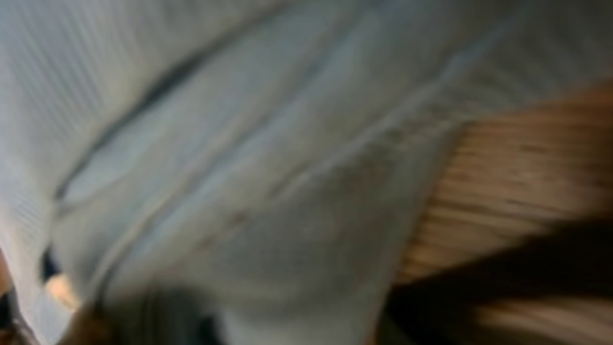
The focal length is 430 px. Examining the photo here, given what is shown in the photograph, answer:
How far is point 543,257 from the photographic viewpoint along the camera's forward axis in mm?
70

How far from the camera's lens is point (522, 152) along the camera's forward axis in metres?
0.063

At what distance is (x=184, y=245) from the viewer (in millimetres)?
89

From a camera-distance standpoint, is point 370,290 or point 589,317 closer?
point 589,317

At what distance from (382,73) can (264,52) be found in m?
0.019

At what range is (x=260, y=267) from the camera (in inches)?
3.52

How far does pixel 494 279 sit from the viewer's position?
7.8 centimetres

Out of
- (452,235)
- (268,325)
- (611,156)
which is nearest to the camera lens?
(611,156)

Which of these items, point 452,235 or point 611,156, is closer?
point 611,156

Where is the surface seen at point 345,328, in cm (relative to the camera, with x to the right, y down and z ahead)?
(0.9, 3.5, 9.9)

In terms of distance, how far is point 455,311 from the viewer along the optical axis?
0.087 meters

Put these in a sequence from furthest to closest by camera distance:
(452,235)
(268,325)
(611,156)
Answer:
1. (268,325)
2. (452,235)
3. (611,156)

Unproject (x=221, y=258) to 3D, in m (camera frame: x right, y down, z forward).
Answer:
(-0.018, 0.018, 0.090)

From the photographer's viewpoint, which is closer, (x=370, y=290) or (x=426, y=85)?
(x=426, y=85)

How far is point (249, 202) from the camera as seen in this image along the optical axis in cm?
8.1

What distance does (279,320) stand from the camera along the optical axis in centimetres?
9.8

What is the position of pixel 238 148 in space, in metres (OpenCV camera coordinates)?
(-0.012, -0.004, 0.076)

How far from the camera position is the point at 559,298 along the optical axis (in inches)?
2.83

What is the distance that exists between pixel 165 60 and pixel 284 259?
4.6 cm

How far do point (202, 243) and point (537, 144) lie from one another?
6.2 cm

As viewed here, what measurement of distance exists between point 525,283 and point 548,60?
3.7 centimetres

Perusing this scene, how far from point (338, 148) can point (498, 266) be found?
0.110ft

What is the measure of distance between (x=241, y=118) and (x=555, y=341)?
65mm
